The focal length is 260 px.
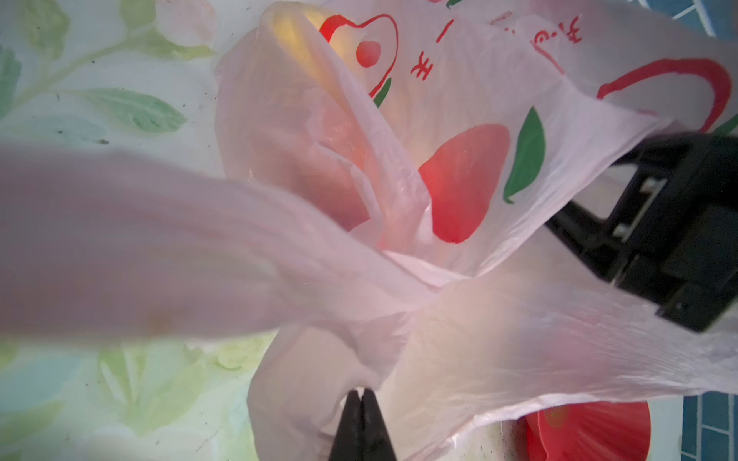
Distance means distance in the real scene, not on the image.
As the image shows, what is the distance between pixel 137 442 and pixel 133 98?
0.213m

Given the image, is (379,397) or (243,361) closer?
(243,361)

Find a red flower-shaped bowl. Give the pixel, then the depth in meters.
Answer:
[587, 431], 0.359 meters

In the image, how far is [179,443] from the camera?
0.564 feet

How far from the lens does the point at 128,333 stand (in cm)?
16.6

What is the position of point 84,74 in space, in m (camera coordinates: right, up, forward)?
(-0.178, 0.109, 0.168)

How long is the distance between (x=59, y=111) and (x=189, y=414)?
0.656 feet

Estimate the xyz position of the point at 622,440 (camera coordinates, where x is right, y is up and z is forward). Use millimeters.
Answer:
(357, -237, 347)

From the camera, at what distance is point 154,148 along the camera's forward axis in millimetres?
181

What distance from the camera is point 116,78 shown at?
0.575 feet

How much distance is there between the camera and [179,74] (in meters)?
0.191

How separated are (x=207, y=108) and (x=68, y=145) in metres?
0.085

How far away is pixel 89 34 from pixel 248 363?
23.4 cm

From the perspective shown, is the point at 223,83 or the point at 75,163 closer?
the point at 75,163

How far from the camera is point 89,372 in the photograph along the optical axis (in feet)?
0.513

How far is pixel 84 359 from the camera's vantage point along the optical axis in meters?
0.156

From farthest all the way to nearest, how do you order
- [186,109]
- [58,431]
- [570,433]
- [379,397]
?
1. [570,433]
2. [379,397]
3. [186,109]
4. [58,431]

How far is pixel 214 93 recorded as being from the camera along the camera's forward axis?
20.1 centimetres
